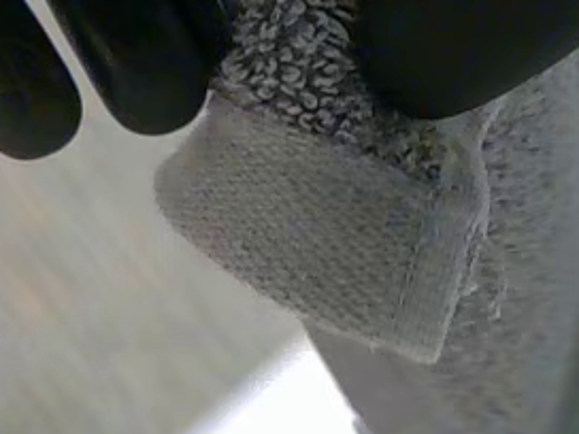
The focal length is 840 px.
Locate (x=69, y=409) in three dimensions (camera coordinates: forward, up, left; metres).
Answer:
(0.582, -0.132, 0.152)

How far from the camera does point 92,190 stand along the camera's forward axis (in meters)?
0.564

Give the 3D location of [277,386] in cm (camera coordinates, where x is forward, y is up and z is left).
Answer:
(57.5, -11.3, 0.9)

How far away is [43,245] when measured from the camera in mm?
561

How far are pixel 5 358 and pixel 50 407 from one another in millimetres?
46

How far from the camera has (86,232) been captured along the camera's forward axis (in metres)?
0.567

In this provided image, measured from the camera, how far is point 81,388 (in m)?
0.582

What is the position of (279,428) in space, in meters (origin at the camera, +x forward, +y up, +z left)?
(0.519, -0.127, 0.006)

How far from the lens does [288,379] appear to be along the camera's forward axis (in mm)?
568

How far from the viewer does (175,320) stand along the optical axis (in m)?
0.591

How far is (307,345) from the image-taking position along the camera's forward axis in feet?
1.959

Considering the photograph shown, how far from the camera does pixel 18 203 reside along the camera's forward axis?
553 millimetres

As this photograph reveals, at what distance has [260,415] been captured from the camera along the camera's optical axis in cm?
55.5
